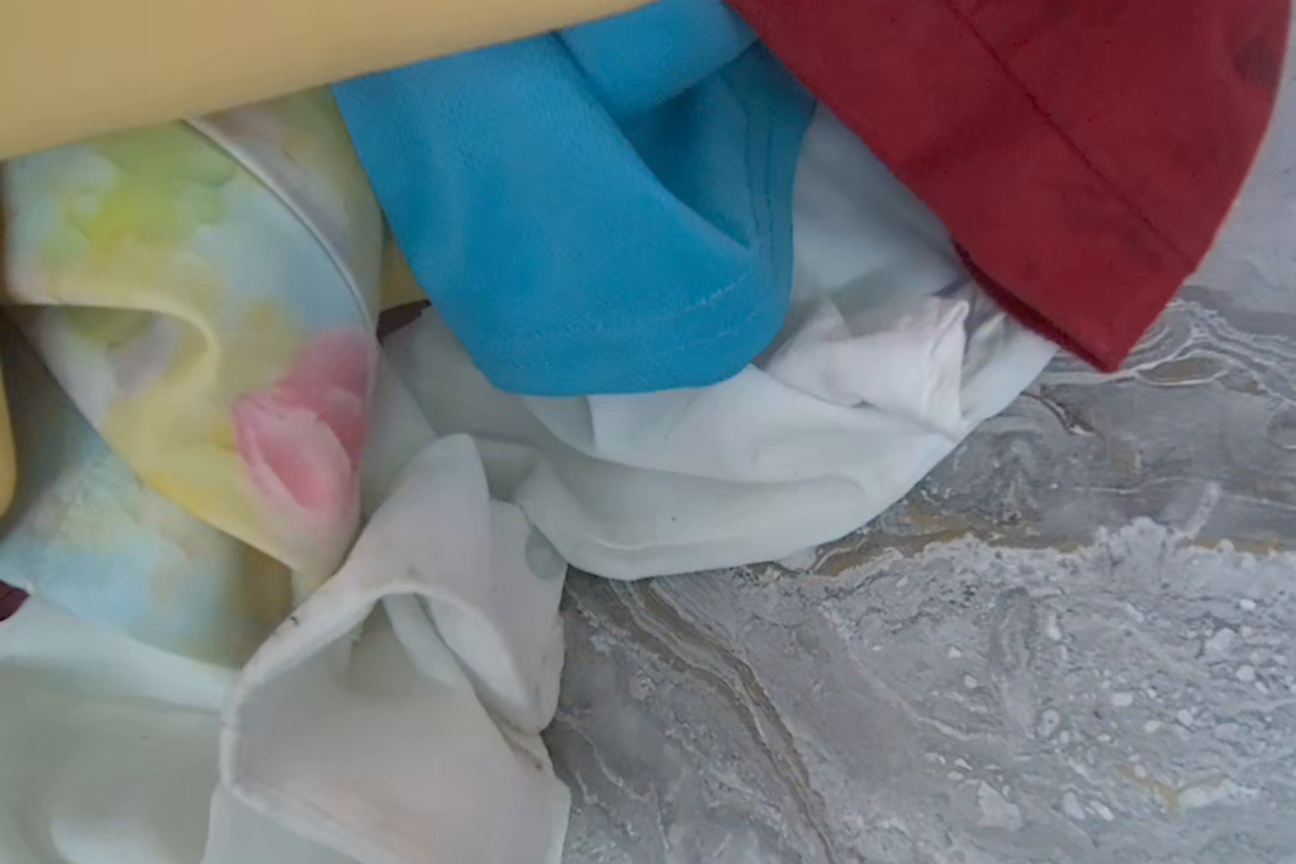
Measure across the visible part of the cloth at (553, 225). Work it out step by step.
True size ≈ 9.1 cm
Edges: (410, 265), (799, 159)
Apparent size = √((799 − 410)² + (265 − 159)²) = 403 px
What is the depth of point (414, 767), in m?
0.17
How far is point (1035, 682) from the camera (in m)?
0.19
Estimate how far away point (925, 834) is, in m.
0.19
